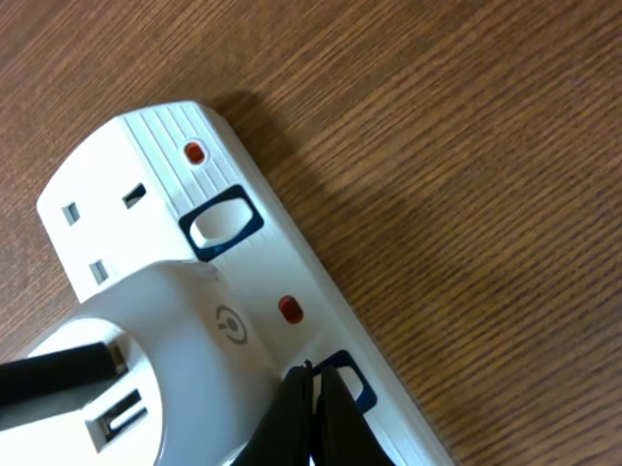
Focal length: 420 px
Tell me how far it is between pixel (147, 61) and pixel (389, 352). [inches] Close to 5.4 inches.
Is pixel (35, 295) less than 4 inches out from the lens? nope
Report the depth value at pixel (533, 69). [inches] The camera is 4.4 inches from pixel (533, 69).
I want to know how far pixel (209, 188) is from the camera. [inches] Estimated at 4.8 inches.
